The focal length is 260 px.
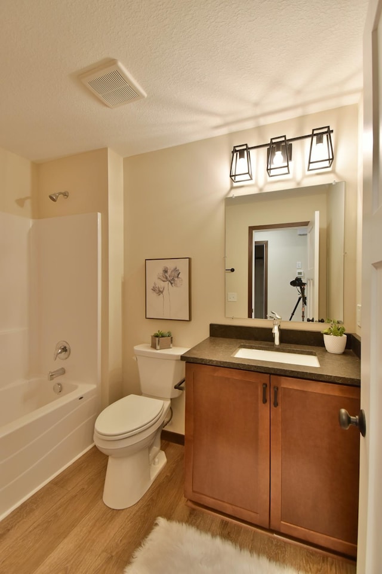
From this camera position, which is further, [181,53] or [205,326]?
[205,326]

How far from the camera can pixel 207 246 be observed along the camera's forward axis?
205 cm

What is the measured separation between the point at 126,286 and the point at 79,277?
1.35 feet

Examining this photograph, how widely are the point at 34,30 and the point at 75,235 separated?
4.48 ft

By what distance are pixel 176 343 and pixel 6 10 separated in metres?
2.08

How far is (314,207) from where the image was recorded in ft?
5.73

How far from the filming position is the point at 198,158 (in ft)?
6.82

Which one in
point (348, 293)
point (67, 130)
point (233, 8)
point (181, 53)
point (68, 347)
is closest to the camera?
point (233, 8)

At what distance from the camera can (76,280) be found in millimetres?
2295

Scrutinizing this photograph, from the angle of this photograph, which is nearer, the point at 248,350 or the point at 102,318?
the point at 248,350

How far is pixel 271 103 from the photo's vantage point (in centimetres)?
166

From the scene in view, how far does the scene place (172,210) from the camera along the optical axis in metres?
2.17

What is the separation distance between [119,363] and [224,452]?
1268mm

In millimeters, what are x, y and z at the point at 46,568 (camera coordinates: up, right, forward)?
(-1332, -682, 1211)

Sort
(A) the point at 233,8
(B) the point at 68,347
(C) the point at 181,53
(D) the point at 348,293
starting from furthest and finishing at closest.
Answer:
1. (B) the point at 68,347
2. (D) the point at 348,293
3. (C) the point at 181,53
4. (A) the point at 233,8

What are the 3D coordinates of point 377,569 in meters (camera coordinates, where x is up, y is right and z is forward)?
(-0.60, 0.40, 0.55)

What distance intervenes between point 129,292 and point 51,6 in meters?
1.79

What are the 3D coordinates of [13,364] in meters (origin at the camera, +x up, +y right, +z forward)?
(-0.69, -1.60, 2.30)

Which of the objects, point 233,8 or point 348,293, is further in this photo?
point 348,293

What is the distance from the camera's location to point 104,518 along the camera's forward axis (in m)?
1.47

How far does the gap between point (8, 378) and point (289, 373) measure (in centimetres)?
235

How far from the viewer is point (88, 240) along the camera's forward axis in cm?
223

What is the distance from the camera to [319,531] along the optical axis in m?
1.23
